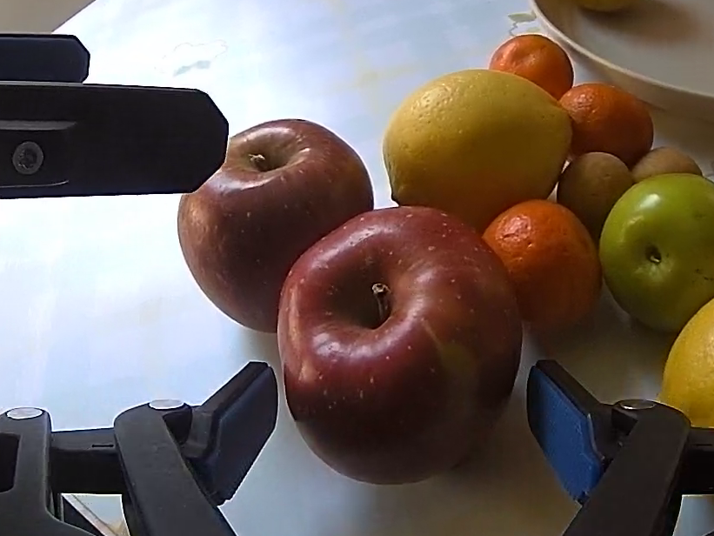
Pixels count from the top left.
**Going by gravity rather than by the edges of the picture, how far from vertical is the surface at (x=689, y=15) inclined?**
88 deg

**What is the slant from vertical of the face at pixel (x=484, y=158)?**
40 deg

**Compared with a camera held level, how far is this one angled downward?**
48 deg

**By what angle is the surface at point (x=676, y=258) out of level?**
41 deg

